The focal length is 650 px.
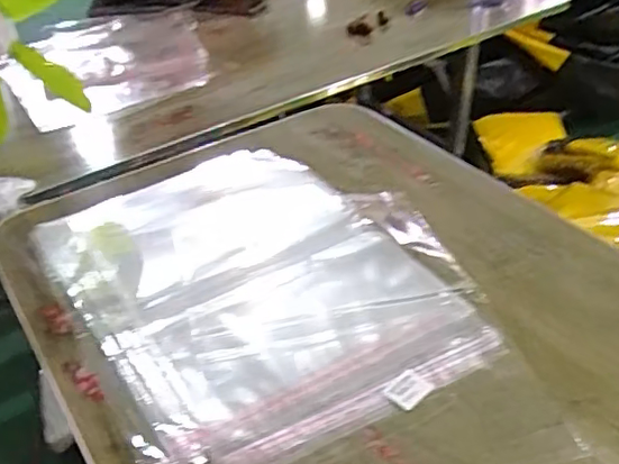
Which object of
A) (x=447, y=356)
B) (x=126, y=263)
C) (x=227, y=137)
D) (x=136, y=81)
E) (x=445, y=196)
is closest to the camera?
(x=447, y=356)

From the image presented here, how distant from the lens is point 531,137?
1.848 m

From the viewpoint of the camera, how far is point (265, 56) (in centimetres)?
133.8

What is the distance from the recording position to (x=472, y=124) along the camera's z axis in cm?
181.1

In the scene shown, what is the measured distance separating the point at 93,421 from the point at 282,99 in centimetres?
67.2

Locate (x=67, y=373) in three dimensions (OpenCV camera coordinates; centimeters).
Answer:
(-24.1, 14.1, 62.0)

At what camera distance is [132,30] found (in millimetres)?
1403

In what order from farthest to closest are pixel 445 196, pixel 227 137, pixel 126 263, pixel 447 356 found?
pixel 227 137, pixel 445 196, pixel 126 263, pixel 447 356

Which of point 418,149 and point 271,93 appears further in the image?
point 271,93

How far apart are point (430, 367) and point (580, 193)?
794 millimetres

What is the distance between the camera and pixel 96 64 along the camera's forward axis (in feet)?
4.271

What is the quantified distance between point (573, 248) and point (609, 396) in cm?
21.3

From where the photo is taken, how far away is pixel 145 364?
0.621 m

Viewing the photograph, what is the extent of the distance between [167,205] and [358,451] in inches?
18.12

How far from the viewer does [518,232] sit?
0.795 m

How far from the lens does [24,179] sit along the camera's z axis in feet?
3.050

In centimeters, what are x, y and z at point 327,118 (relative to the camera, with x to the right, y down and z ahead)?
(2.6, -17.2, 103.5)

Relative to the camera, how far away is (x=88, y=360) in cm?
63.0

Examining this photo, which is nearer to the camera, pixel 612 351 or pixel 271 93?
pixel 612 351

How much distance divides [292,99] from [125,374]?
61.5cm

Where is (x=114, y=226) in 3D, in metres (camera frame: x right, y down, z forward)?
(-0.248, -0.006, 0.811)

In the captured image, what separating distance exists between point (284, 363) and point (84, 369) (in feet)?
0.654

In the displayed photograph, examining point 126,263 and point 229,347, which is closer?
point 229,347
